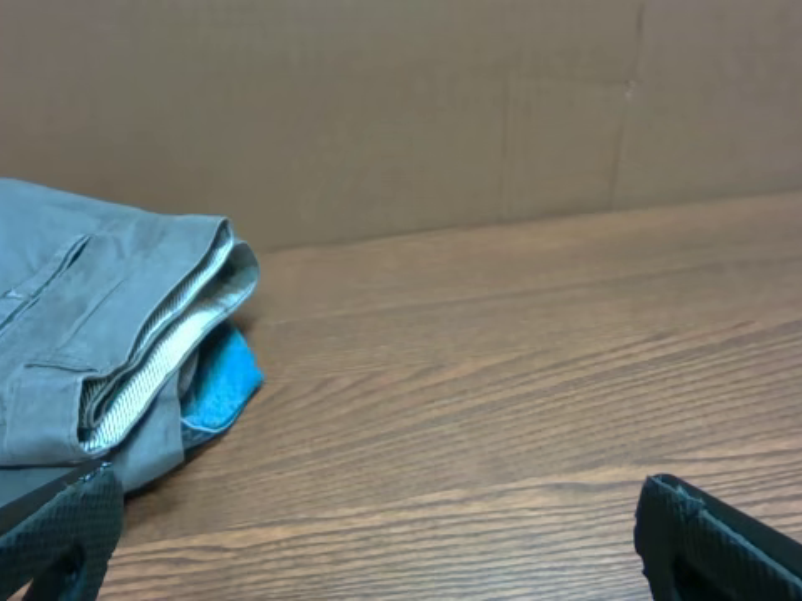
Where does the grey fabric at (4, 306) sit, left or right, with respect to the gripper? Tell me briefly.
The answer is left.
Compute the distance along the gripper's forward axis from the finger tips to the grey fabric at (4, 306). I need it in centimeters. Tell me briefly.
Roughly 22.8 cm ahead of the tips.
